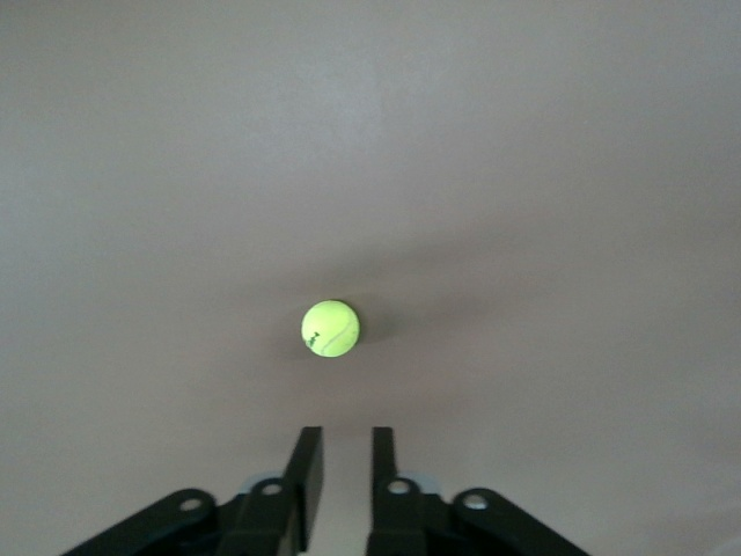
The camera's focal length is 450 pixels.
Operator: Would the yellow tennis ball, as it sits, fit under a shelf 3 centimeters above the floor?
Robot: Nope.
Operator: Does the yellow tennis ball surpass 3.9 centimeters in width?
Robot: Yep.
